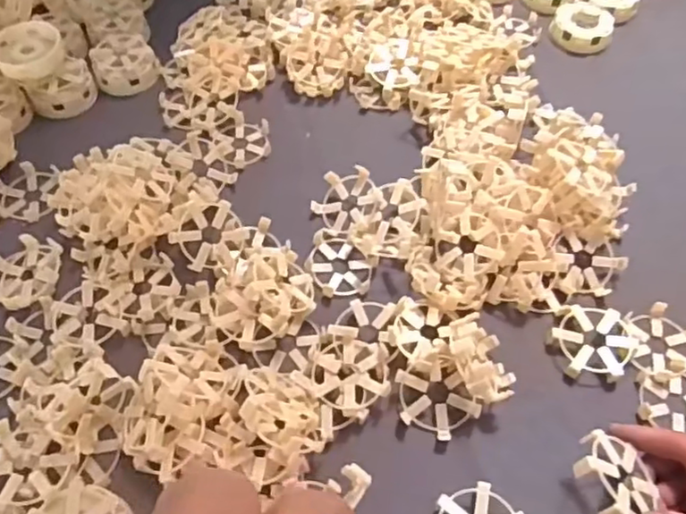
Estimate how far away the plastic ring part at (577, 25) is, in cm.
70.1
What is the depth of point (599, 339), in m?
0.48
